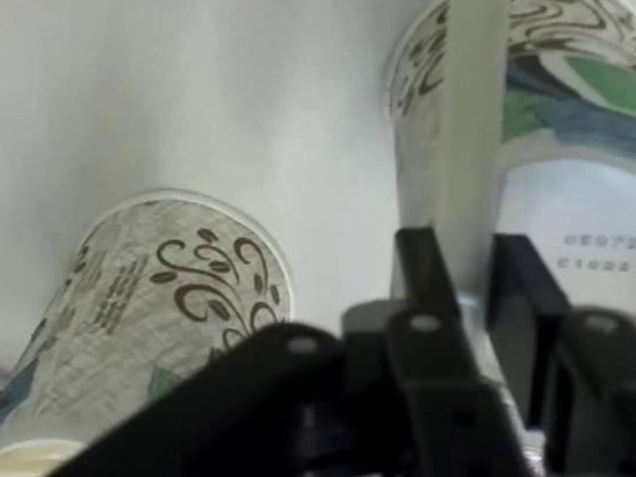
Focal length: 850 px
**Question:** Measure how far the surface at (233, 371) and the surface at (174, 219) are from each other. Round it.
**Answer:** 0.19 meters.

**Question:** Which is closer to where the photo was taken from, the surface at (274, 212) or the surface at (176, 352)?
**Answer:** The surface at (176, 352).

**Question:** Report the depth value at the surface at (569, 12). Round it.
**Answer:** 0.22 meters.

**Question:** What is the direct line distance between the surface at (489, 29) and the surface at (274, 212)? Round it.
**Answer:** 0.16 meters.

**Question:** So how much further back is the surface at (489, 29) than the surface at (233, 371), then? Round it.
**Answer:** 0.05 meters.

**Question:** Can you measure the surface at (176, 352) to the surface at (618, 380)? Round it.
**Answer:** 0.16 meters.

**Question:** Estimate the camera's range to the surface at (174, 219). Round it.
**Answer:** 0.30 meters.

